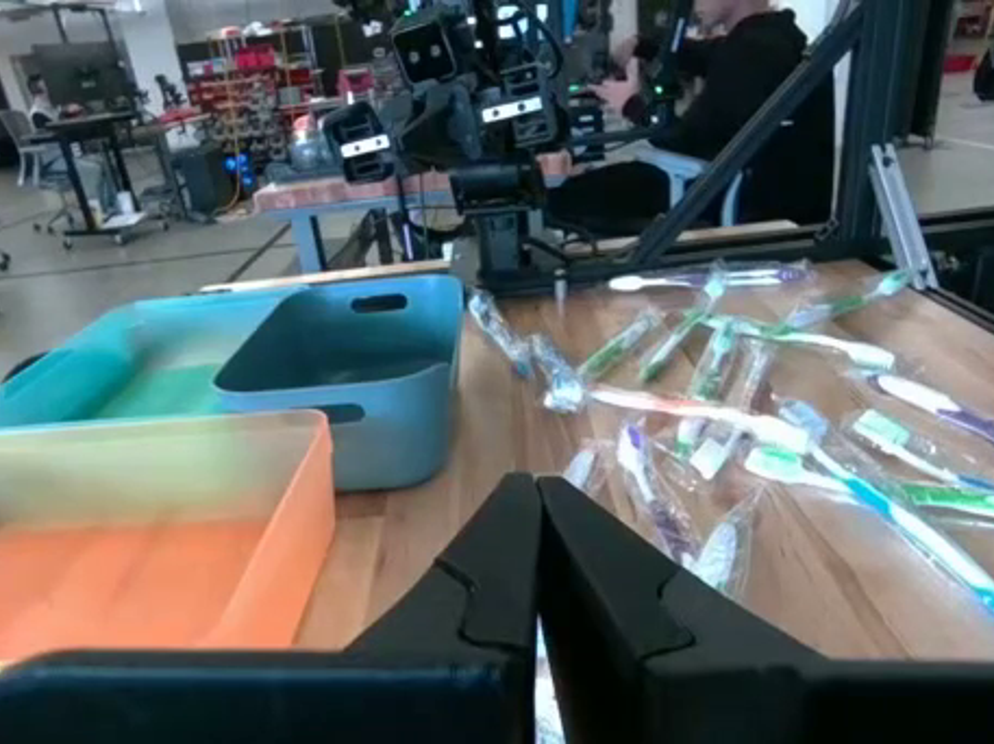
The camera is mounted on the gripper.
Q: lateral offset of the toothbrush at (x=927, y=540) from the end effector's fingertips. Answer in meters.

0.200 to the right

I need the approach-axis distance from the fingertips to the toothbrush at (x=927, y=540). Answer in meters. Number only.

0.184

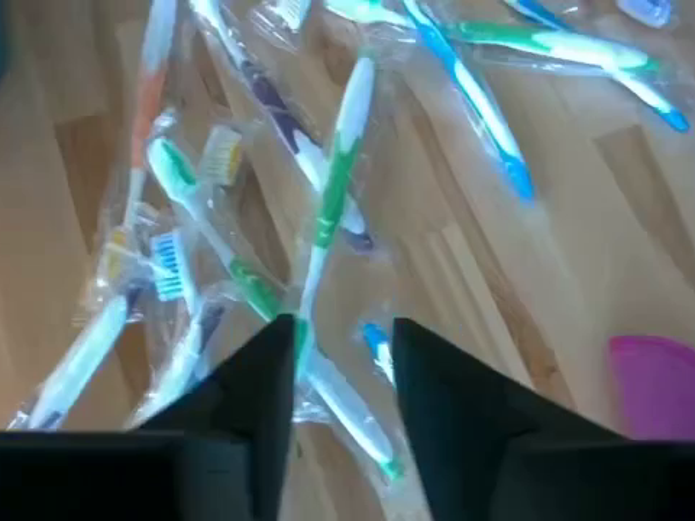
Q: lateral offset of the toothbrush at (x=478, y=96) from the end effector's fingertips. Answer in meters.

0.082 to the right

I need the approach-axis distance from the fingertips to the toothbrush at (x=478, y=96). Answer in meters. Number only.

0.164

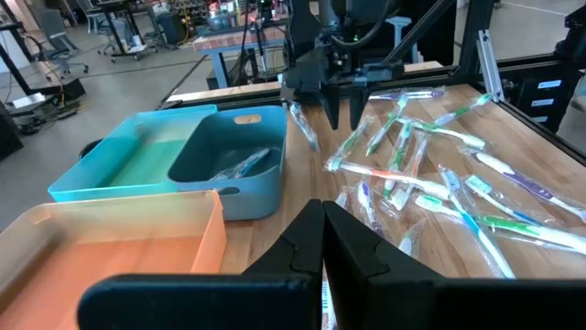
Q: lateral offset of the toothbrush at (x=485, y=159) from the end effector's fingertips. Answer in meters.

0.264 to the right

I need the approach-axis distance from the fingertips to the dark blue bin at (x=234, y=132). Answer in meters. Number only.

0.421

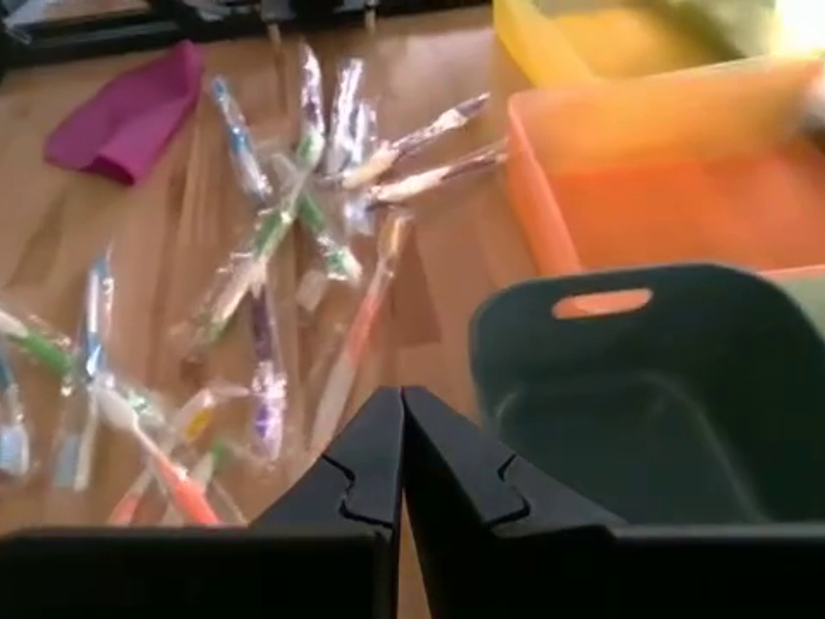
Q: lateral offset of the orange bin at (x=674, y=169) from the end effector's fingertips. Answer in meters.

0.229 to the right

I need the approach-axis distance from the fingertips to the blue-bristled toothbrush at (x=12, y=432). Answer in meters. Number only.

0.173

